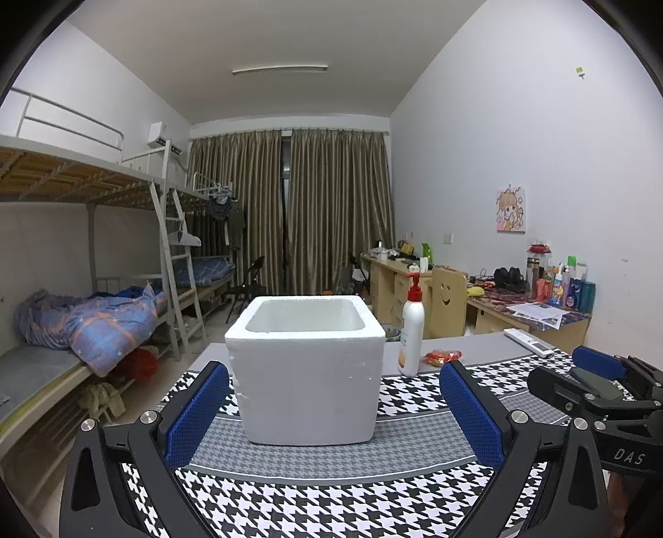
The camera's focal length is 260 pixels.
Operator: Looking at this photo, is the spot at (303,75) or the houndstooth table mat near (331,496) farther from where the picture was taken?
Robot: the spot at (303,75)
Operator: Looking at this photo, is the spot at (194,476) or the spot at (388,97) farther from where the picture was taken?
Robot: the spot at (388,97)
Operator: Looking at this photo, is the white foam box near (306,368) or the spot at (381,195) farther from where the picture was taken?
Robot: the spot at (381,195)
